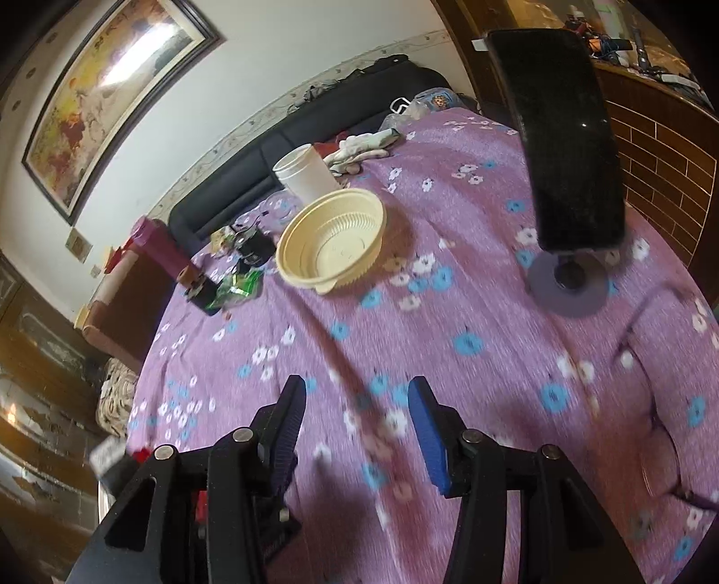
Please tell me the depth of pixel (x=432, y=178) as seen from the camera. 350mm, roughly.
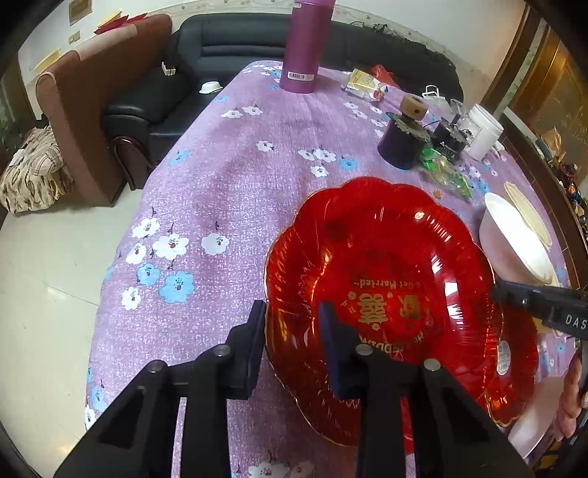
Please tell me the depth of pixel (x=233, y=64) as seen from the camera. 890mm, roughly.
